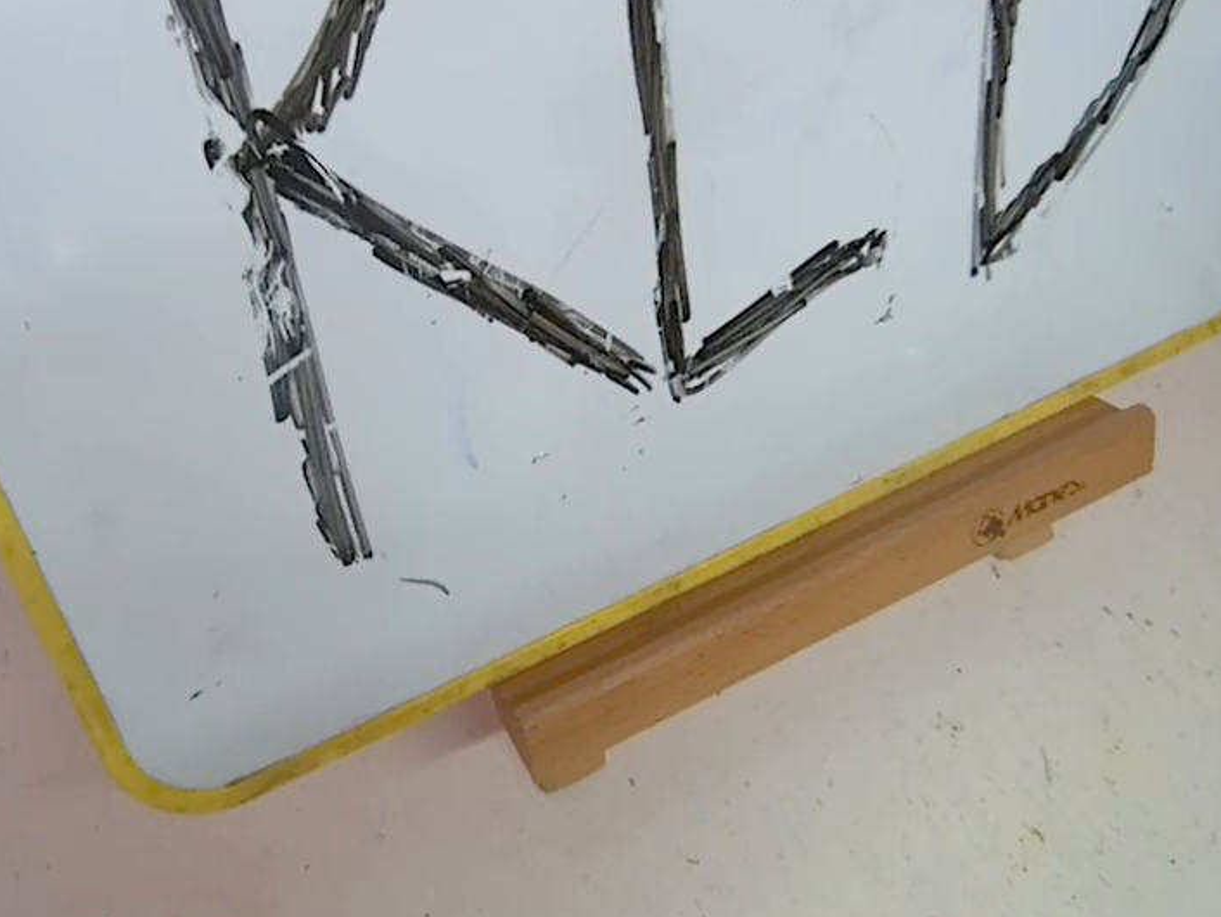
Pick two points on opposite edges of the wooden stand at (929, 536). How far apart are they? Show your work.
Real size ≈ 18.8 cm
Edges: (516, 743), (1152, 425)
Size in pixels = √((1152 − 516)² + (743 − 425)²) = 711 px
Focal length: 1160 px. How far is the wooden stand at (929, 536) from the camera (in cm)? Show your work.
Depth = focal length × real size / size in pixels = 1160 × 18.8 / 711 = 30.7 cm
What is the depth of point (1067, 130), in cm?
29.3
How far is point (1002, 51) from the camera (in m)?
0.28
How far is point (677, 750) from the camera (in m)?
0.33
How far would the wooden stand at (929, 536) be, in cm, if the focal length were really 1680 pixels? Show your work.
Depth = focal length × real size / size in pixels = 1680 × 18.8 / 711 = 44.4 cm
